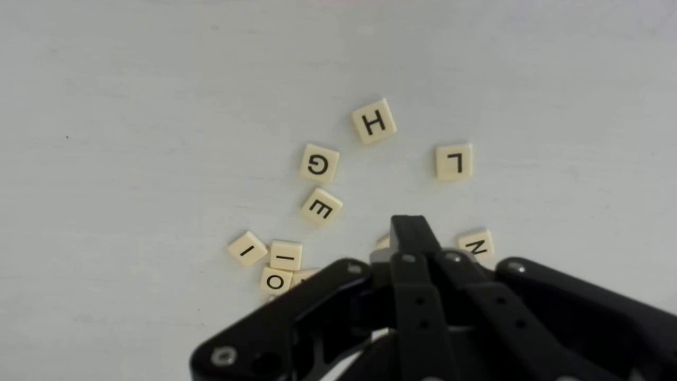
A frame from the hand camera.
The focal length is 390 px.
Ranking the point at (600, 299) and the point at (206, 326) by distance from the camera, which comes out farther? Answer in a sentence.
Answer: Comparing the point at (206, 326) and the point at (600, 299), the more distant object is the point at (206, 326).
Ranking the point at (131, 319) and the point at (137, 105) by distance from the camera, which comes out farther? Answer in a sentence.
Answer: Comparing the point at (137, 105) and the point at (131, 319), the more distant object is the point at (131, 319).
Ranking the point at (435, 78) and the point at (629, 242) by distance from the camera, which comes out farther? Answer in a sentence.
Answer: Comparing the point at (629, 242) and the point at (435, 78), the more distant object is the point at (629, 242).
